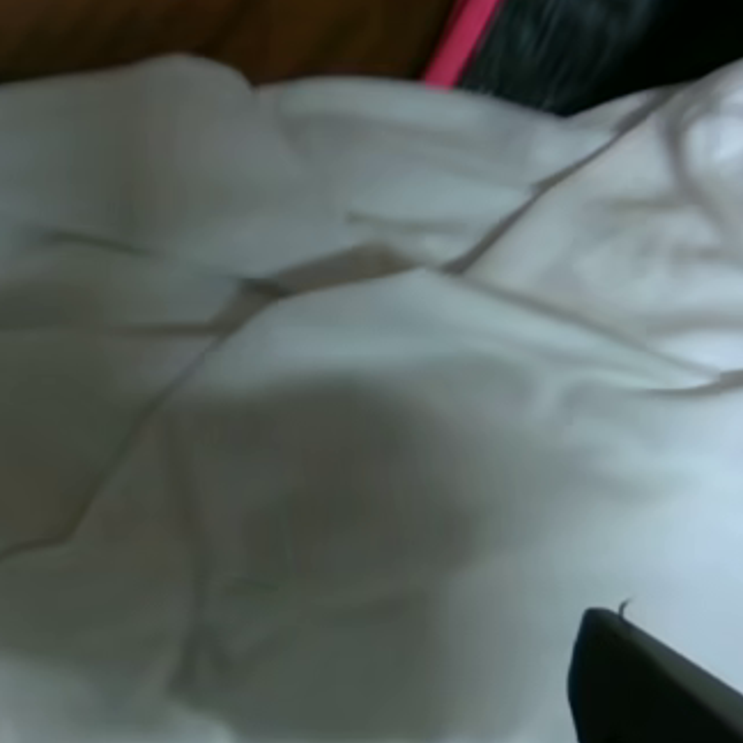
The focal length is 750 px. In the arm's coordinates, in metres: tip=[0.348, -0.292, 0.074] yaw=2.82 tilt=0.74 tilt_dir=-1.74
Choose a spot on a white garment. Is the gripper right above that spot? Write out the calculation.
White garment: at (679, 295)
Where the gripper would land: (310, 654)
Error right in the image ≈ 0.076 m
Error up in the image ≈ 0.070 m
Image right, in the arm's axes = (cos(yaw), sin(yaw)) = (cos(2.82), sin(2.82)) = (-0.949, 0.316)
Image up, in the arm's axes = (-sin(yaw), cos(yaw)) = (-0.316, -0.949)
Move = error right × image right + error up × image up = 0.076 × (-0.949, 0.316) + 0.070 × (-0.316, -0.949) = (-0.094, -0.042) m
Target = tip + move = (0.348, -0.292) + (-0.094, -0.042) = (0.254, -0.334) m
Distance to move = √((-0.094)² + (-0.042)²) = 0.103 m
Lined up (within 0.02 m)? 0.103 ≥ 0.02, so no
